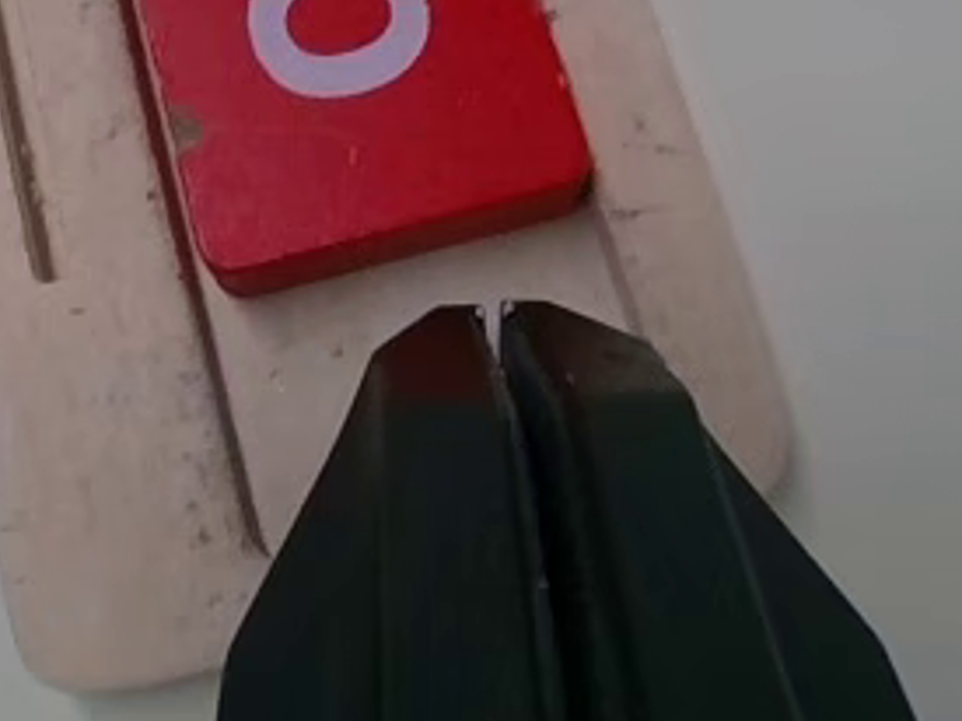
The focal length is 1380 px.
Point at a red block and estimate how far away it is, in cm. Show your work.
Pixel: (358, 75)
Endpoints: (169, 116), (545, 18)
Size in pixels = sqrt((545 - 169)**2 + (116 - 18)**2) = 389 px
Physical size ~ 3.4 cm
Distance = focal length * physical size / size in pixels = 1380 * 3.4 / 389 = 12.1 cm
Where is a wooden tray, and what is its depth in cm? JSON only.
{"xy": [155, 414], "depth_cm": 11.8}
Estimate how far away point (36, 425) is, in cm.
12.0
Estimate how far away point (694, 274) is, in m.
0.12
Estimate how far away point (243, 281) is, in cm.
11.6
